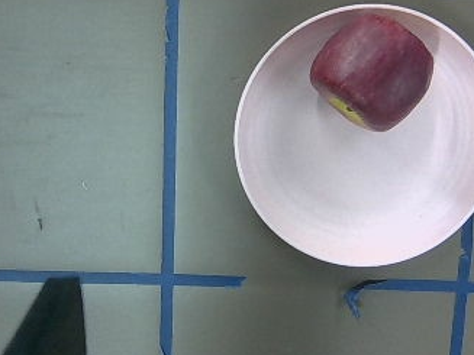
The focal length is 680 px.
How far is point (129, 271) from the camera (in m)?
0.542
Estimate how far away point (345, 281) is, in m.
0.544
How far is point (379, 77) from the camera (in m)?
0.438
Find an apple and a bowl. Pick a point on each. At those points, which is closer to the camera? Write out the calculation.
Apple: pixel (374, 67), depth ≈ 43.8 cm
Bowl: pixel (355, 196), depth ≈ 52.5 cm
Depths: 43.8 < 52.5
Closer: apple
